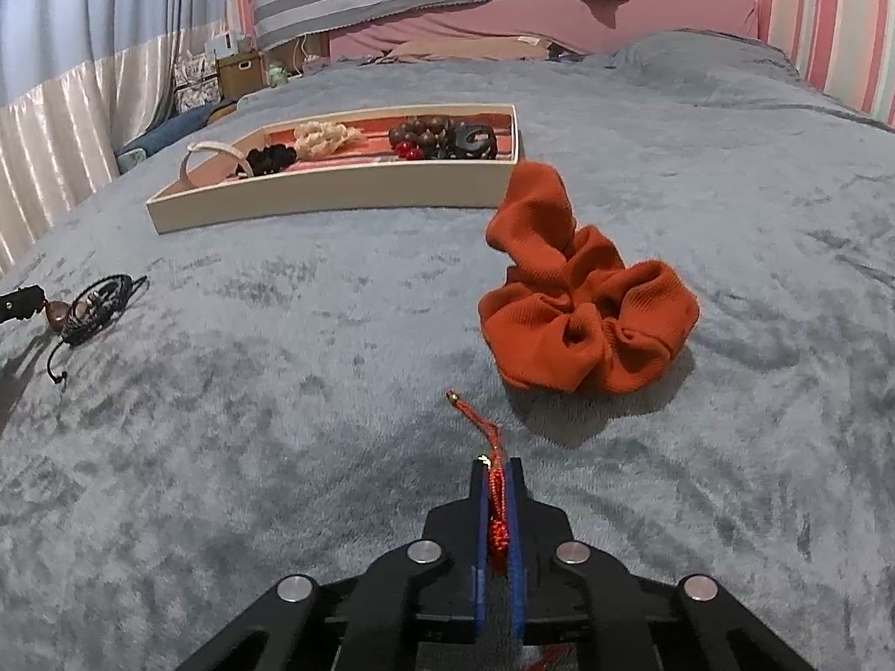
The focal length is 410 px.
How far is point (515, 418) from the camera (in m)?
0.146
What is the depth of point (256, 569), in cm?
10.5
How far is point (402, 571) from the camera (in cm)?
7.2
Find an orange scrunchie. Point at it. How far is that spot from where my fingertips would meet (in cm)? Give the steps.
Where the fingertips would meet: at (495, 484), depth ≈ 12.9 cm
Orange scrunchie: at (583, 319), depth ≈ 13.3 cm
Forward = object depth - fingertip depth = 13.3 - 12.9 = 0.4 cm
Right of the fingertips ≈ 2.9 cm
Down from the fingertips ≈ -5.3 cm
Straight-line distance = √(forward² + right² + down²) = √(0.4² + 2.9² + (-5.3)²) = 6.1 cm
